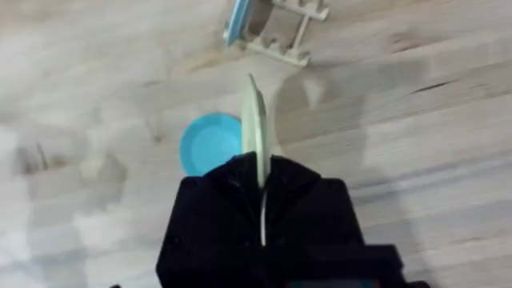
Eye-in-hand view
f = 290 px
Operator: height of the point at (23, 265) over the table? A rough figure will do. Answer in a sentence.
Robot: Its height is 0.00 meters.
